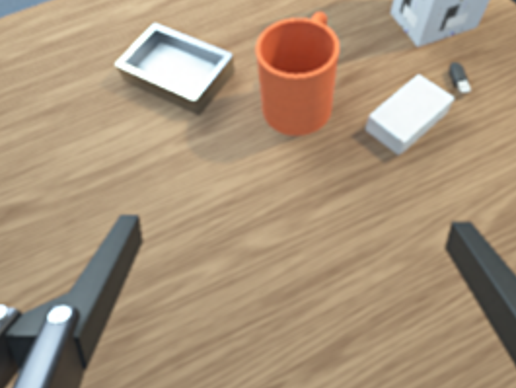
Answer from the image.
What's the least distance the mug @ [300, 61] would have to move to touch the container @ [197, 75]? 2 inches
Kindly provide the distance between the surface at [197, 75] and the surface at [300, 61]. 4 inches
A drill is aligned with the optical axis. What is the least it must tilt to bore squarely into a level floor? 28°
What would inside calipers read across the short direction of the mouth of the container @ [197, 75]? 2 inches
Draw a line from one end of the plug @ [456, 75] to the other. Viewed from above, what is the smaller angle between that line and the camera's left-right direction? 87°
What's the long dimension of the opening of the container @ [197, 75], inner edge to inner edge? 4 inches
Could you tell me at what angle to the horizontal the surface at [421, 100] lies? 0°
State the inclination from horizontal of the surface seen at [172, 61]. 1°
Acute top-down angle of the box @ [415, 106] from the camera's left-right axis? 41°
